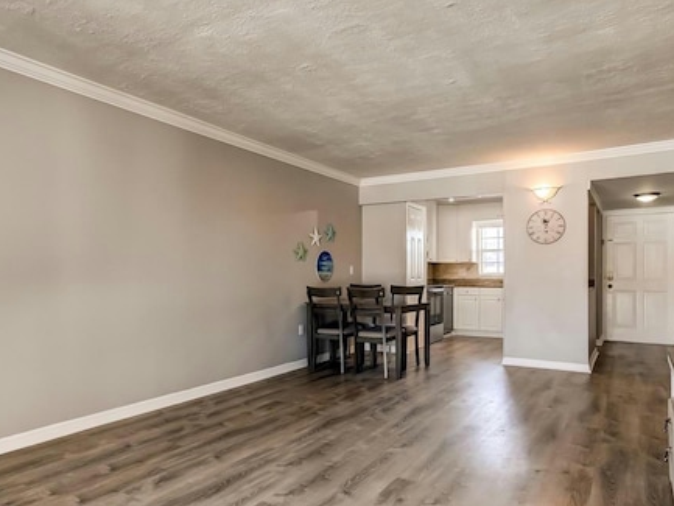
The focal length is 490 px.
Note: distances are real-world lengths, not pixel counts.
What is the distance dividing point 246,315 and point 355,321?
1.26m

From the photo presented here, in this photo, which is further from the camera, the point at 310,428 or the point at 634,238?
the point at 634,238

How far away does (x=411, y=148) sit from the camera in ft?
17.7

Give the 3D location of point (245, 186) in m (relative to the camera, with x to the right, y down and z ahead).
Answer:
(-0.95, -0.68, 4.95)

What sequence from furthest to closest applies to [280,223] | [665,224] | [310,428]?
[665,224], [280,223], [310,428]

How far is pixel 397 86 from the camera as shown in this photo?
361cm

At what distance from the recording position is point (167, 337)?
3995mm

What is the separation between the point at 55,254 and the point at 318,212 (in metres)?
3.42

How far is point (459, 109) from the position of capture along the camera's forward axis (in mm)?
4119

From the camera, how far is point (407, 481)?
2631 millimetres

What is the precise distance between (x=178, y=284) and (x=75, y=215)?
1.06 meters

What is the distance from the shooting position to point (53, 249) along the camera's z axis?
3.20 m

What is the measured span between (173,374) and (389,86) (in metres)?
2.90

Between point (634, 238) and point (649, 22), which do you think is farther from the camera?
point (634, 238)

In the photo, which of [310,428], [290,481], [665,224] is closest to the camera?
[290,481]

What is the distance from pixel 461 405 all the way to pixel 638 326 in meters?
5.35

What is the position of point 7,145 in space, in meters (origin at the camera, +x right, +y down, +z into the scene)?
(-2.09, -0.68, 2.97)

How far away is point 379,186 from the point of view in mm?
7015

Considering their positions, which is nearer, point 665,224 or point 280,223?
point 280,223

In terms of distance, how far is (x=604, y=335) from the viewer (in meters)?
8.16

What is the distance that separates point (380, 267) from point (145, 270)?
12.6 ft

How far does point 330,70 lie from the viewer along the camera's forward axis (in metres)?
3.31

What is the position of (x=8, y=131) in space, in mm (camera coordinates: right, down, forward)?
(-2087, -770, 2983)
